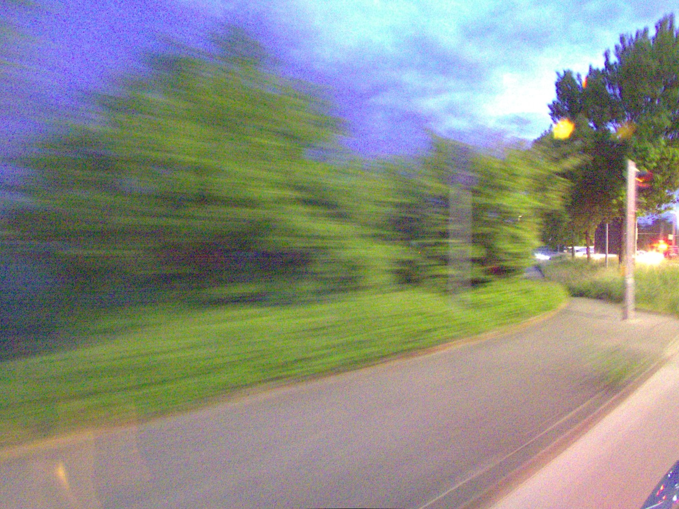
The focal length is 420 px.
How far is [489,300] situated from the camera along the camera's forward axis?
752cm

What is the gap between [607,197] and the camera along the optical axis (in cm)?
1841

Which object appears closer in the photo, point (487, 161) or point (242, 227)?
point (242, 227)

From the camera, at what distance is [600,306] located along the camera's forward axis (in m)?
10.4

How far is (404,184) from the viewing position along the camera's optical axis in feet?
24.5

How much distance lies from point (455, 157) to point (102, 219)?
5.00 meters

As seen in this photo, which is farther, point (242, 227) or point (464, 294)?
point (464, 294)

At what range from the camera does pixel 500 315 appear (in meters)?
7.25

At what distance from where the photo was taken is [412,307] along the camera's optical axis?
5694 mm

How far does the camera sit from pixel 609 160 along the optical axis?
1818 centimetres

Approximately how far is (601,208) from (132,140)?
24.7 m

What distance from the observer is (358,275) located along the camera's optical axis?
5.70 meters

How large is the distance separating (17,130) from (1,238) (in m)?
1.62

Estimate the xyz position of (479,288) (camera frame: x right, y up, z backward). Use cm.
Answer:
(305, -70, -901)

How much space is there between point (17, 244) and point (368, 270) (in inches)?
177

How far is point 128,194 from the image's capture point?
184 inches

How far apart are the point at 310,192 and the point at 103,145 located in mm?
2392

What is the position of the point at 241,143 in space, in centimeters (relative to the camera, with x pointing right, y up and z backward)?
(-105, 116, -459)

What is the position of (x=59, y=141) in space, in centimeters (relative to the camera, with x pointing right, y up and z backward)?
(-320, 125, -494)

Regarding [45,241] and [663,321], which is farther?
[663,321]

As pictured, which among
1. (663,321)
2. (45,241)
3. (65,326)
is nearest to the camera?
(65,326)

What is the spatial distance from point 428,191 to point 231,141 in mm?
3811

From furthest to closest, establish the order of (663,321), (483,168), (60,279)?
(663,321)
(483,168)
(60,279)
